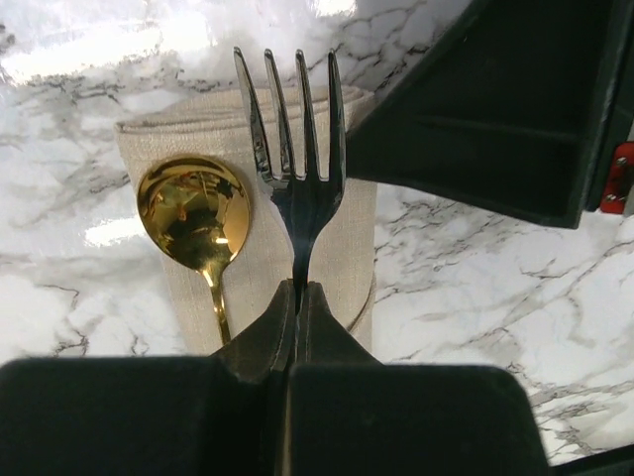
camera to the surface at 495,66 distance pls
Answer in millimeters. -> Around 99 millimeters.
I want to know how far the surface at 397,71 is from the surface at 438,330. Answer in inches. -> Around 5.6 inches.
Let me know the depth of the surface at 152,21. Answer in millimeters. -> Around 135 millimeters.
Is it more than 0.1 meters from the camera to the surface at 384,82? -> Yes.
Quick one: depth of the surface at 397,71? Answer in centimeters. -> Around 15.5 centimeters.
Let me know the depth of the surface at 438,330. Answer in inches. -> Around 8.7 inches.
